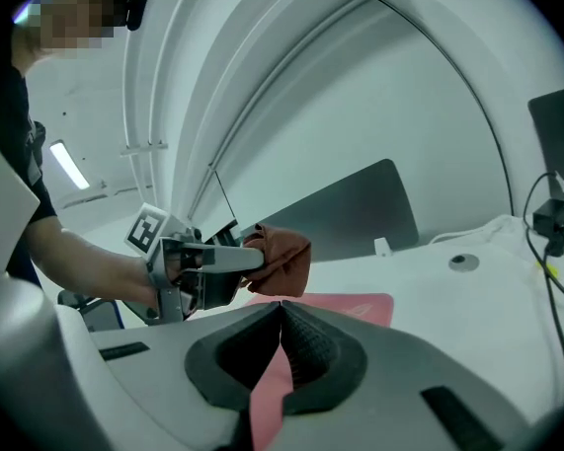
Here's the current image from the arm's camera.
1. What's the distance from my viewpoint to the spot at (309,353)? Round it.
3 inches.
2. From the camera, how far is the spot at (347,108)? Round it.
20 inches.
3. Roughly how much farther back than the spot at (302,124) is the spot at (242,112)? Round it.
8 inches.
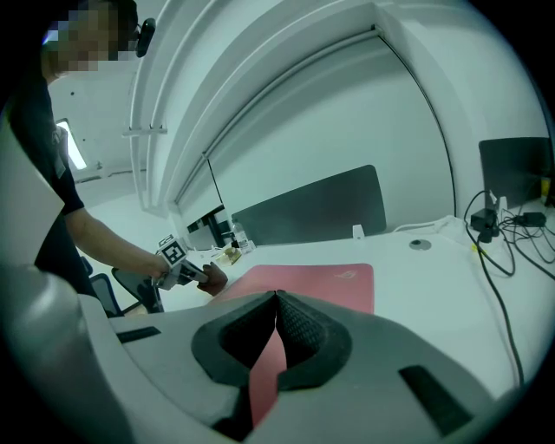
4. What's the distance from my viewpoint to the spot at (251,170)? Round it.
39 inches.
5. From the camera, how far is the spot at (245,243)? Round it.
30 inches.
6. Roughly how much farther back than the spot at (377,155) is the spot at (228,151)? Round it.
22 inches.
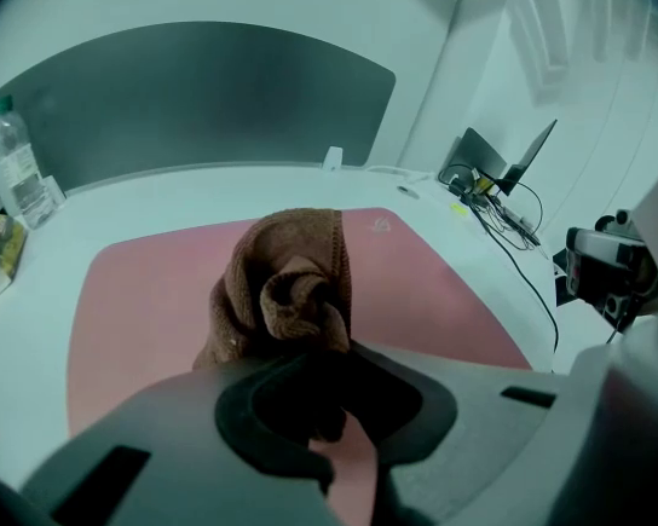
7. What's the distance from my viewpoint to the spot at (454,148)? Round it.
22 inches.
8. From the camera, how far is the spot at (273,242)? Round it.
4 inches.
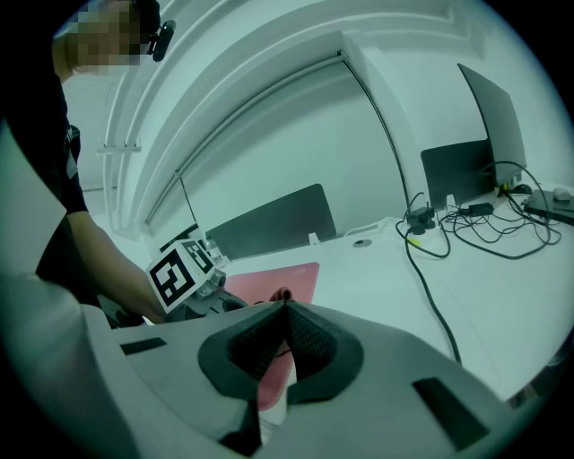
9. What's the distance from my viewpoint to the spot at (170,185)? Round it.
51 inches.
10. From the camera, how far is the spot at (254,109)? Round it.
29 inches.
